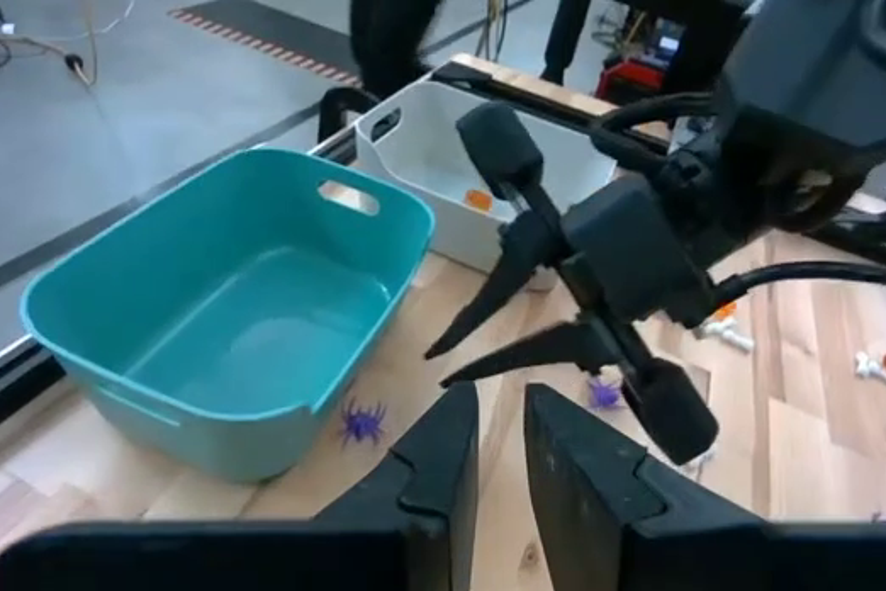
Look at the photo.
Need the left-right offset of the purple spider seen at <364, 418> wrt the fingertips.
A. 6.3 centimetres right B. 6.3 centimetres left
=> B.
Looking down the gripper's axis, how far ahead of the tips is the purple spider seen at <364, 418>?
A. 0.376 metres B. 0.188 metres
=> B.
